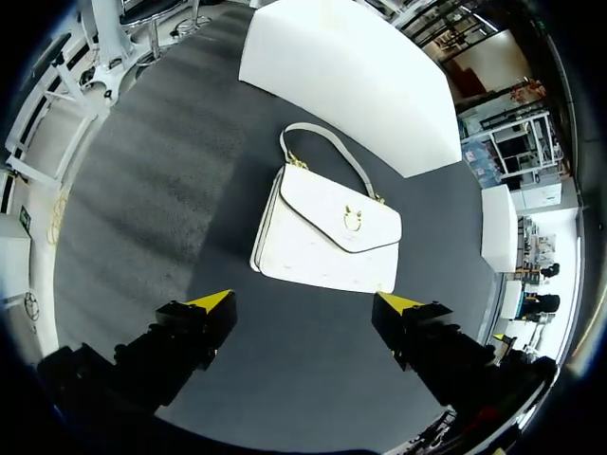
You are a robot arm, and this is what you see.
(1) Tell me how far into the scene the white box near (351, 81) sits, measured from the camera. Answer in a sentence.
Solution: The depth of the white box near (351, 81) is 211 mm.
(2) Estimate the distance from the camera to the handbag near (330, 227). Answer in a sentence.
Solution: From the viewpoint of this photo, the handbag near (330, 227) is 233 mm away.
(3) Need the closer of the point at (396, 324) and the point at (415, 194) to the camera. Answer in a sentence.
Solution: Of the point at (396, 324) and the point at (415, 194), the shallower in depth is the point at (396, 324).
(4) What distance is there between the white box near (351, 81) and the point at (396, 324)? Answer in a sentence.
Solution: The white box near (351, 81) and the point at (396, 324) are 273 mm apart.
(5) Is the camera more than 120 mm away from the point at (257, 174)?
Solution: yep
